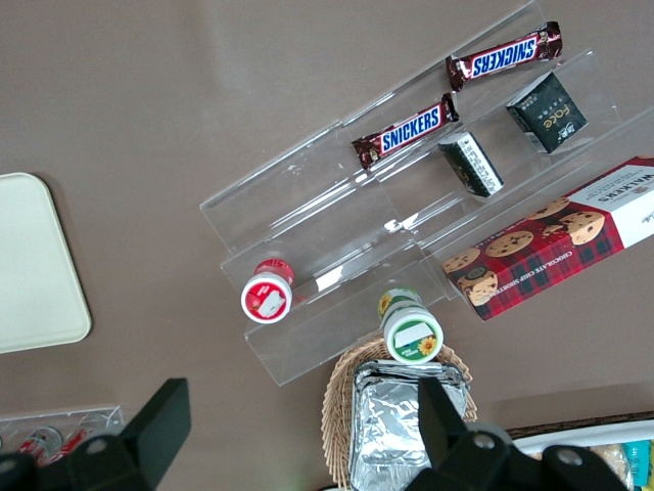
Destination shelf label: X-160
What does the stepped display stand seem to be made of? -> Clear plastic
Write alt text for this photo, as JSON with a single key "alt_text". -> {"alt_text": "A clear stepped display stand holding snack bars, small dark boxes and two lidded containers, with a cookie box beside it and a foil-wrapped item in a basket, on a brownish-grey surface."}
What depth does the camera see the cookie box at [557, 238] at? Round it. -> 39cm.
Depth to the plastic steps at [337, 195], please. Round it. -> 57cm.
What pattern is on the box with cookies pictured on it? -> Red and black plaid
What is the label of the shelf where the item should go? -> The item should go to the shelf labelled X-160.
